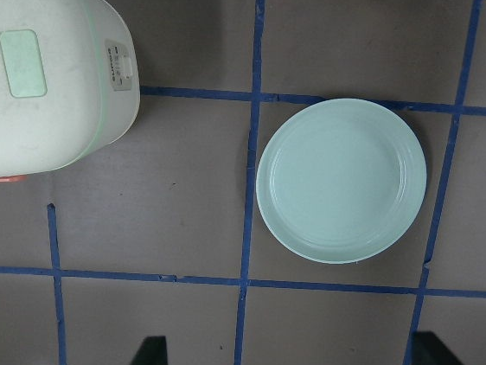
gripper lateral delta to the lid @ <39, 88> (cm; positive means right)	-16.8
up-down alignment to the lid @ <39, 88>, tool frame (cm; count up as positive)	12.4
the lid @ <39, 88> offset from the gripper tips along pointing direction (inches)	5.4
